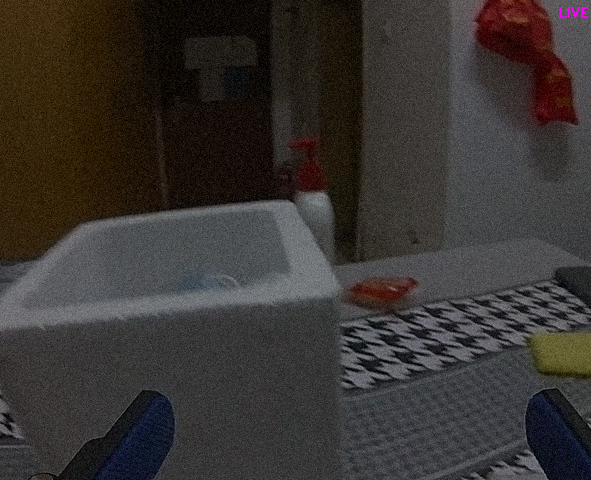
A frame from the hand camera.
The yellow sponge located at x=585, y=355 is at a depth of thirty-four centimetres.
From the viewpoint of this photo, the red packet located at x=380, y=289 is forty-nine centimetres away.
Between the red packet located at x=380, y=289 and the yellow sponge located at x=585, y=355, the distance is twenty-five centimetres.
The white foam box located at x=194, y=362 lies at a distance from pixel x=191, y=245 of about sixteen centimetres.
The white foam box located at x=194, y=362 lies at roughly seventeen centimetres from the camera.
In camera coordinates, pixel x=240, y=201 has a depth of four hundred four centimetres.
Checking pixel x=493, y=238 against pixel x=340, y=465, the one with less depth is pixel x=340, y=465.
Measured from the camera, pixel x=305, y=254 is twenty-one centimetres away.
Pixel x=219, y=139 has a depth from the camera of three hundred eighty-two centimetres.
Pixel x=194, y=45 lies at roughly three hundred fifty-two centimetres from the camera.
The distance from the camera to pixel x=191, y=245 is thirty-two centimetres.
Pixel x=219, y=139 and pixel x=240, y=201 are sixty-three centimetres apart.
